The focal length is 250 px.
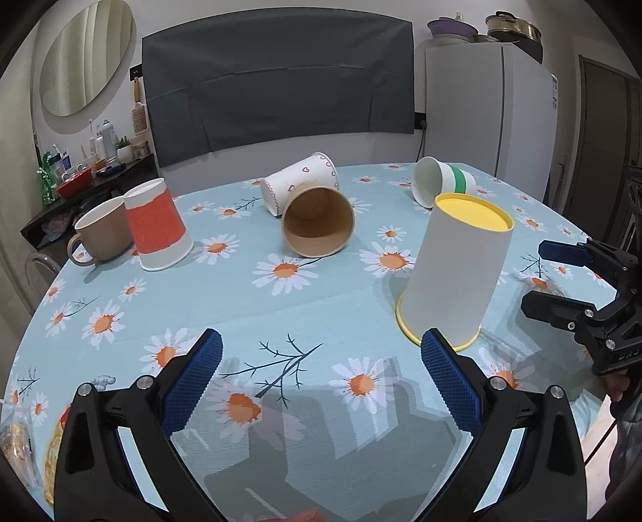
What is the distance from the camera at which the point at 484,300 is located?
0.430 ft

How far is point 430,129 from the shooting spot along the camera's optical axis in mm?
1001

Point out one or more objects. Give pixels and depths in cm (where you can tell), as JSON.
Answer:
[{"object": "fridge", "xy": [482, 109], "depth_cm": 65.9}, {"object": "red-banded cup", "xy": [157, 225], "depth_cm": 22.2}, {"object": "brown cup", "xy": [319, 223], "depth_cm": 29.0}, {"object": "heart-print cup", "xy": [301, 179]}, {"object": "beige mug", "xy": [102, 235]}]

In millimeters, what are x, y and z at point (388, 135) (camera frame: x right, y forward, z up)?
(317, 1015, 590)

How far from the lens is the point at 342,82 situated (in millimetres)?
817

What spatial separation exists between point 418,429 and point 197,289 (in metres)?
0.21

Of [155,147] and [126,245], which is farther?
[155,147]

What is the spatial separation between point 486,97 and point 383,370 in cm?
101.3

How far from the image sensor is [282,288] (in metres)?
0.21

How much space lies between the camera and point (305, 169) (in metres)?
0.30

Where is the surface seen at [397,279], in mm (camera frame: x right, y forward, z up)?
(69, 215, -16)

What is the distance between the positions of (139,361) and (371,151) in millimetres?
1139

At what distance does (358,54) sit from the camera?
2.475 ft

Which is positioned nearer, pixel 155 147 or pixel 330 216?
pixel 330 216

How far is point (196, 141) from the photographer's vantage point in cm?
81.0

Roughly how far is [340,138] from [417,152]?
1.408 feet

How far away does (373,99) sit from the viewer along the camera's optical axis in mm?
891

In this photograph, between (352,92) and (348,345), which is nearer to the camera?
(348,345)
